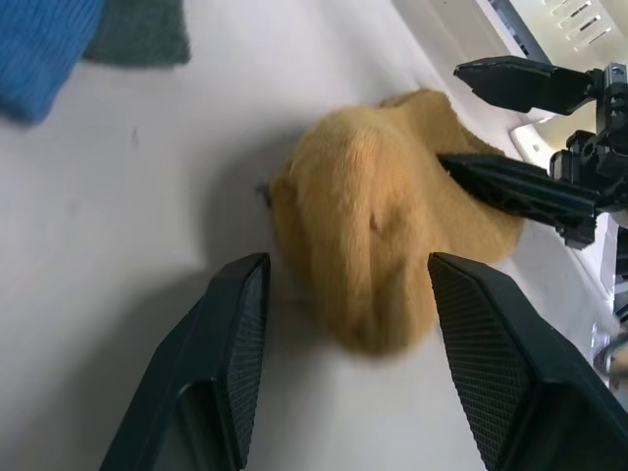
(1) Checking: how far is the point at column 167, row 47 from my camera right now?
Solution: Approximately 11.5 cm.
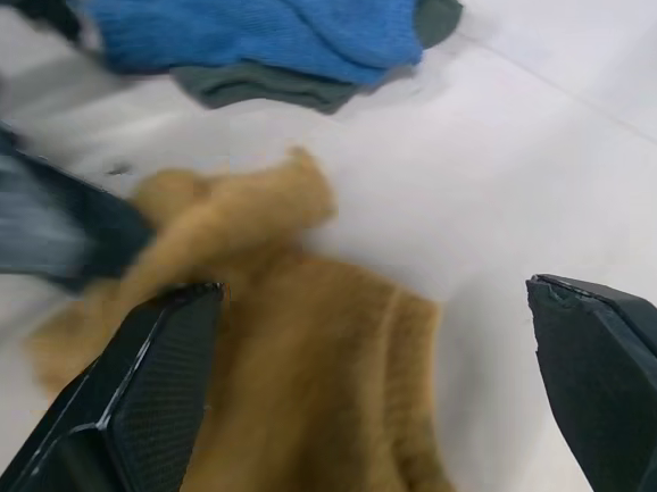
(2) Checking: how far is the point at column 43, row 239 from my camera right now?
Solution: Approximately 8.5 cm.
